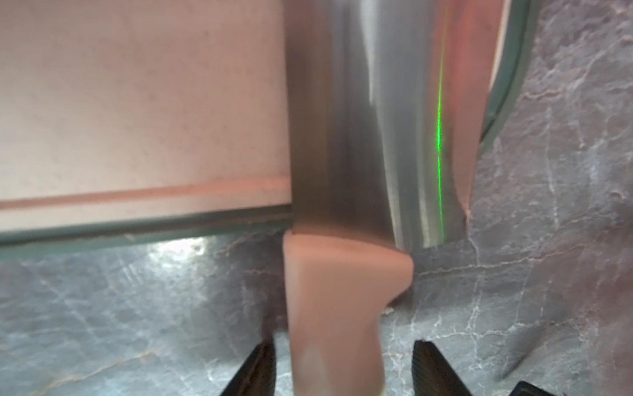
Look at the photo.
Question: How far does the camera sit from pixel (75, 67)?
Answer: 5.8 cm.

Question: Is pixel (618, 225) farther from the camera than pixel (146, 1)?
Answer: Yes.

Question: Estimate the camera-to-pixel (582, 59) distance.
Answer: 7.3 cm.

